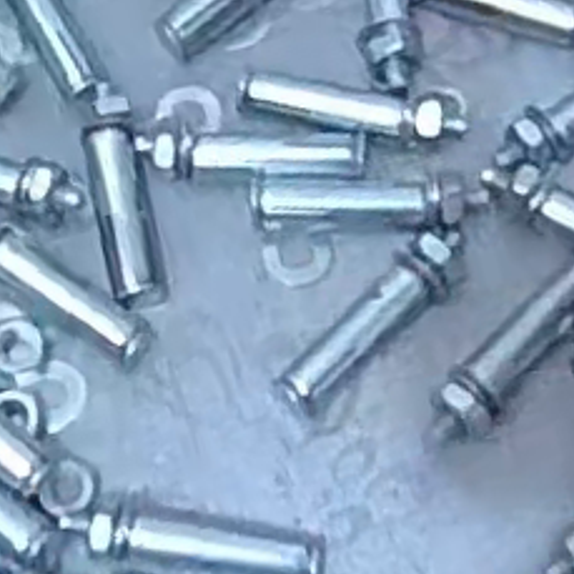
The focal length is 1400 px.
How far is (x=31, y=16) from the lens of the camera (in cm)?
34.7

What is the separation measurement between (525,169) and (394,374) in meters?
0.057

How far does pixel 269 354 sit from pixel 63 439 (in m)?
0.051

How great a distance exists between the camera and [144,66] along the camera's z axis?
353mm

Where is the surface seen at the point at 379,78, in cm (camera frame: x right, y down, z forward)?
(2.3, -5.1, 34.2)

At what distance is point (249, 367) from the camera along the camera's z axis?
326 mm

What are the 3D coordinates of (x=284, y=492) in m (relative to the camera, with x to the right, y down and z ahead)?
(-0.001, 0.046, 0.314)

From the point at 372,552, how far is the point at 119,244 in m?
0.091

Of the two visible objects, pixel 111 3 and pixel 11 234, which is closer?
pixel 11 234

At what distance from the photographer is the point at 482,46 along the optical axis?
1.159 feet

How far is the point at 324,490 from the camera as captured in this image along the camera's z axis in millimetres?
314

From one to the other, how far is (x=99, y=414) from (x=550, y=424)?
0.337 ft

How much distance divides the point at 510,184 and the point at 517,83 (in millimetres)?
34

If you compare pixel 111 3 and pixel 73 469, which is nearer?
pixel 73 469

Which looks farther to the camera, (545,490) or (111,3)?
(111,3)

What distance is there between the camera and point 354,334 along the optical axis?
0.317 meters

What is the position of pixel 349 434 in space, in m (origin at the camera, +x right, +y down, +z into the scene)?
(0.014, 0.034, 0.319)

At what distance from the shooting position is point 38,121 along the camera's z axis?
0.342m

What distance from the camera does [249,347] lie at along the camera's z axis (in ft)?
1.074

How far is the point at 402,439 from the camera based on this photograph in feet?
1.044
